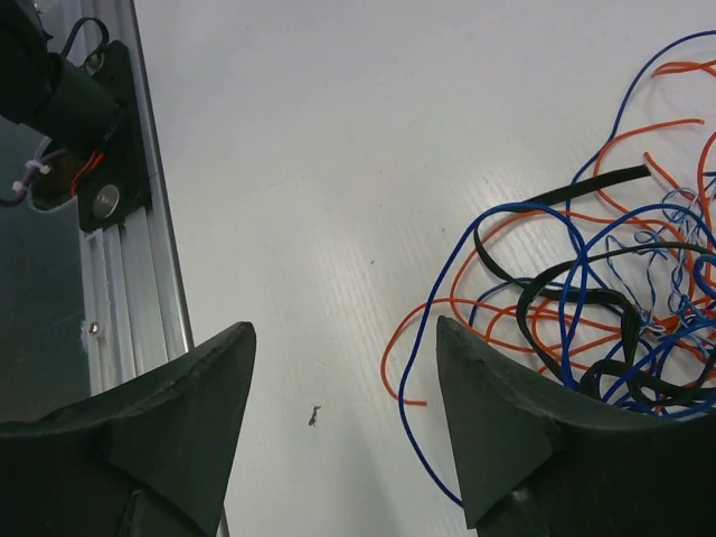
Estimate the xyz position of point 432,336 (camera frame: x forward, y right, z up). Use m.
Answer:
(0.233, 0.038, -0.034)

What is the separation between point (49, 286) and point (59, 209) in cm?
7.3

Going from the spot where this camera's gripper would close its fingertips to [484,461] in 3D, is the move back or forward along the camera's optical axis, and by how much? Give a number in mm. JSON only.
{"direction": "back", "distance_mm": 53}

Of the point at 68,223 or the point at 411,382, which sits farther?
the point at 68,223

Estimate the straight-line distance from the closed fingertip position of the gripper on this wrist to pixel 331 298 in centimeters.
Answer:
11.5

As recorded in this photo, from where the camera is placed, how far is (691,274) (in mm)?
192

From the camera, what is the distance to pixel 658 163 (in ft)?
0.699

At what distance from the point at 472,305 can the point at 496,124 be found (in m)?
0.107

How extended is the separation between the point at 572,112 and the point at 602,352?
0.129 meters

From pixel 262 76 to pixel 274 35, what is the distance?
0.127 feet

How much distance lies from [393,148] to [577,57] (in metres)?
0.114

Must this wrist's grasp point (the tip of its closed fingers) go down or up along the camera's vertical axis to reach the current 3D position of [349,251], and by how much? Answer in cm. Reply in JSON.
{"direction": "up", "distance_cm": 3.1}

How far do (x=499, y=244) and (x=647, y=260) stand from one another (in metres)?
0.067

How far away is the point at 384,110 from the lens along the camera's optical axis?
286 mm

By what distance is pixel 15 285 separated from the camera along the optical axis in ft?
1.278

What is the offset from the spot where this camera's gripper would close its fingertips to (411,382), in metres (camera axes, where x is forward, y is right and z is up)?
(0.082, 0.032, -0.038)

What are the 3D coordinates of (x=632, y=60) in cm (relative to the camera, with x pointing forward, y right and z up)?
(23.2, 14.4, 11.2)

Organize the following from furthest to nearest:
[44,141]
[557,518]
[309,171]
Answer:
[44,141] > [309,171] > [557,518]

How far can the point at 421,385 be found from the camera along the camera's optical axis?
22.9cm

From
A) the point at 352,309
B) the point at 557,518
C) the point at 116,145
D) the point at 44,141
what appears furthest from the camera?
the point at 44,141

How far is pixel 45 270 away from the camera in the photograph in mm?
378

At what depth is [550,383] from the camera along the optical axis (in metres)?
0.090

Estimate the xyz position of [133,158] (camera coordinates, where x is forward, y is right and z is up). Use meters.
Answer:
(0.360, -0.186, 0.093)

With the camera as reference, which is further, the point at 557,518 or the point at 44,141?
the point at 44,141

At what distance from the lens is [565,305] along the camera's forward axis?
210 mm

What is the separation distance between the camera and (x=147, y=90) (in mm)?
397

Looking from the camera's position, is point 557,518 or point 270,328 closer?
point 557,518
